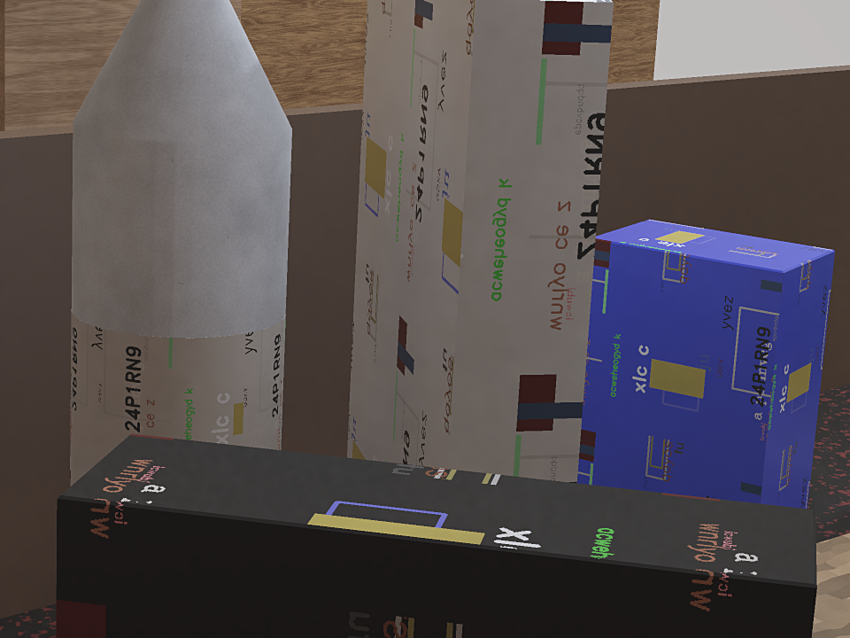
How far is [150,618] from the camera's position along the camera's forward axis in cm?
53.3

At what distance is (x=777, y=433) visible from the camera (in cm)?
87.6

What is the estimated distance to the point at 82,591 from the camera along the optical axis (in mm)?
535

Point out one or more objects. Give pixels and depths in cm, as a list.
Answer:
- box [704, 363]: 87.5 cm

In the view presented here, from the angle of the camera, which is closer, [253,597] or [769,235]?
[253,597]

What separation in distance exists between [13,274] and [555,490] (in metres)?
0.507

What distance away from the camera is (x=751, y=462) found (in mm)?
871

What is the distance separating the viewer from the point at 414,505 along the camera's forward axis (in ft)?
1.762

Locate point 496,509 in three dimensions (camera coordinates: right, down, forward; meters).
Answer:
(0.020, 0.053, 0.538)

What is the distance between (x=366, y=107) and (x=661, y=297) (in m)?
0.166

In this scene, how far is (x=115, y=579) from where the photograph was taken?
532 millimetres

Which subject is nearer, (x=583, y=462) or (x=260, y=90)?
(x=260, y=90)

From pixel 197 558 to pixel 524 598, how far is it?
90mm

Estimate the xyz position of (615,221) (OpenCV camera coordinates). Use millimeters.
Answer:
(131, -67, 1322)

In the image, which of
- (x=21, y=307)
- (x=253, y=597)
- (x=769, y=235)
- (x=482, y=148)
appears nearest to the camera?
(x=253, y=597)

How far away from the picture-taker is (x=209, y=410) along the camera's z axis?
0.766 meters

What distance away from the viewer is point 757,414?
865 mm

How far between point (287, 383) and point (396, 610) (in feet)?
2.061
